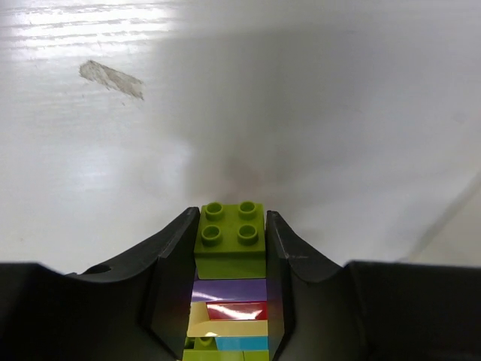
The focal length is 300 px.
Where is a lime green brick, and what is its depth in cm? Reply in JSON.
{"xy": [229, 250], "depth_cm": 12.8}
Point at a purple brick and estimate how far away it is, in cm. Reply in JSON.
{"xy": [207, 289], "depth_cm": 14.5}
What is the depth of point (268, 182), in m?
0.190
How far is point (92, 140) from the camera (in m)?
0.162
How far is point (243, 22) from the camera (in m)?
0.139
